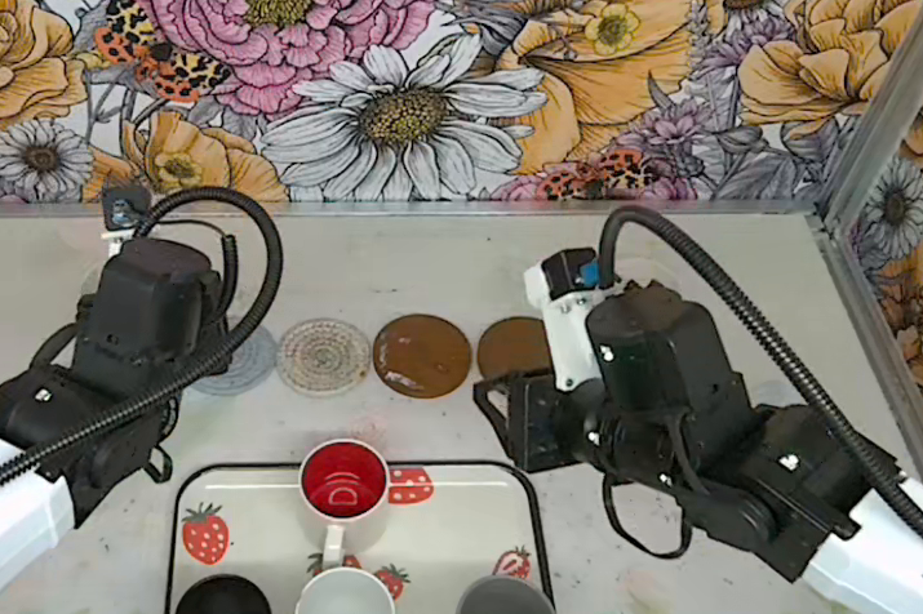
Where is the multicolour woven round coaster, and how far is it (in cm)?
(320, 357), 109.4 cm
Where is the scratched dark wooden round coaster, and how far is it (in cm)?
(420, 354), 109.9 cm
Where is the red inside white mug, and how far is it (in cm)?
(344, 480), 95.7 cm
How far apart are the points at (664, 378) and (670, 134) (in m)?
0.746
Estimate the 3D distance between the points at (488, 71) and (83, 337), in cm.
69.5
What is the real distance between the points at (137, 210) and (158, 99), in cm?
52.4
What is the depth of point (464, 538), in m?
0.939
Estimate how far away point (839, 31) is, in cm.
110.3
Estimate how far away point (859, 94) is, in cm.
116.6
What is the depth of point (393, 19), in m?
1.084
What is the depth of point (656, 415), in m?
0.563
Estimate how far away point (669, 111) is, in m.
1.187
